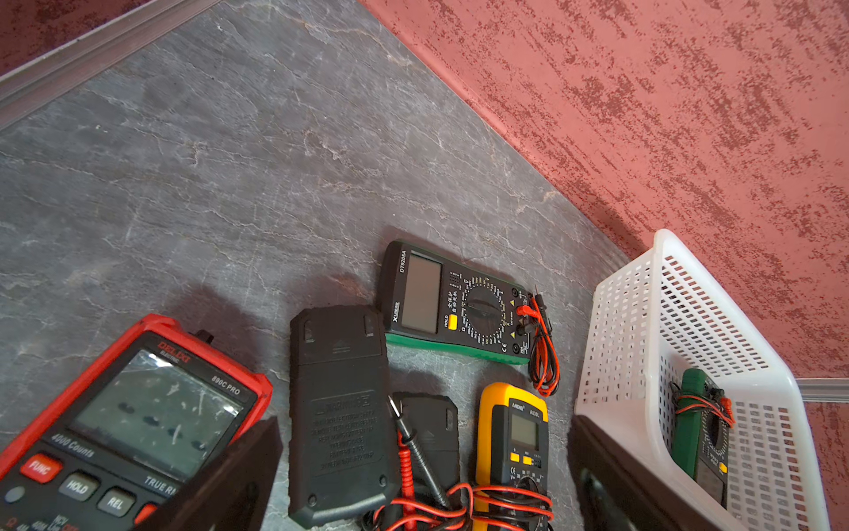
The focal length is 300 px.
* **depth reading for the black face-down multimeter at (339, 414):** 7.3 in
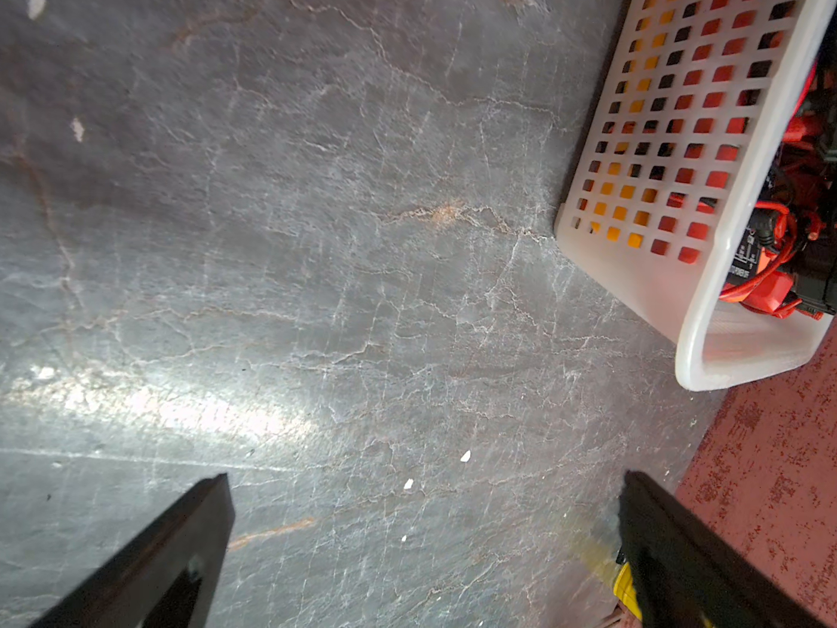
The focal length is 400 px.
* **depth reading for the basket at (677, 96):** 7.5 in
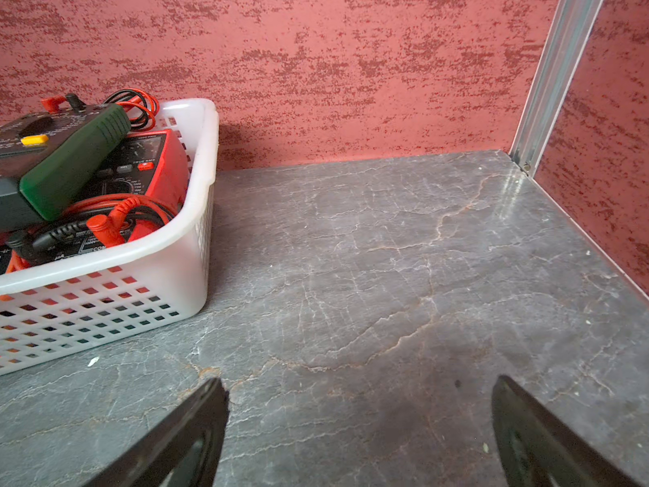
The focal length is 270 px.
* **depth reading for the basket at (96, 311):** 7.2 in
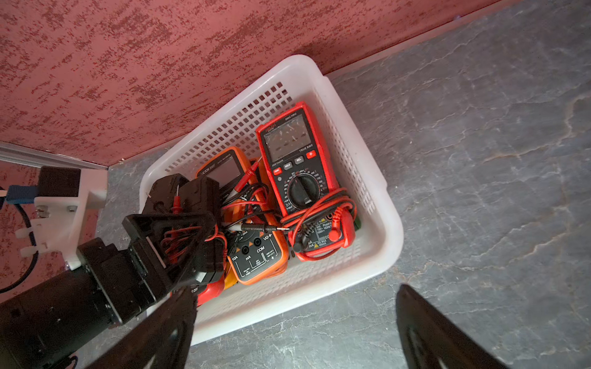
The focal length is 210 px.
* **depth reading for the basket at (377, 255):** 7.3 in
